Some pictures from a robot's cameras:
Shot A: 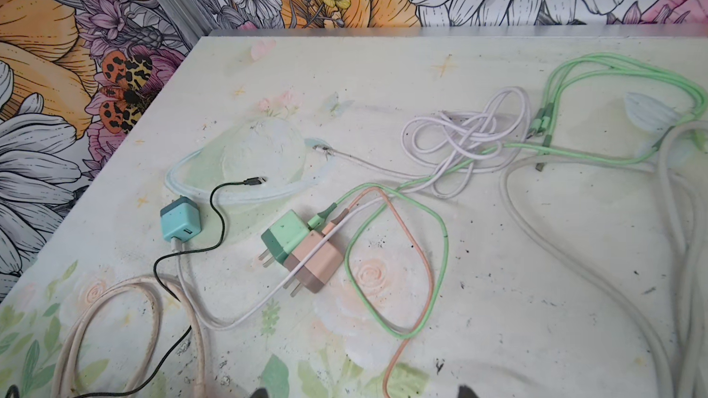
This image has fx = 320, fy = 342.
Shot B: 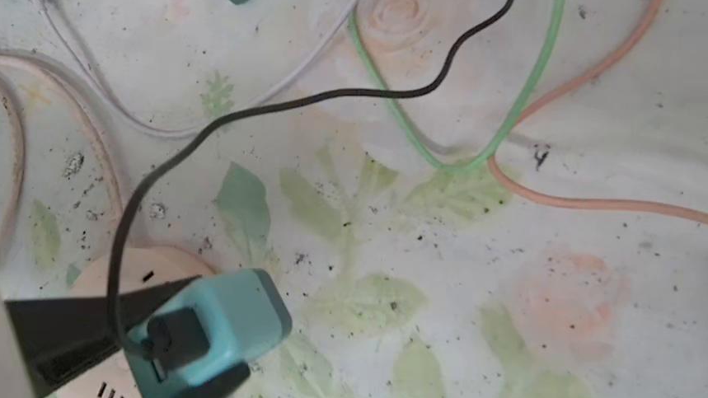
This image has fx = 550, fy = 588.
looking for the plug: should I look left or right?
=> left
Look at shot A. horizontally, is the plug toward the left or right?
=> left
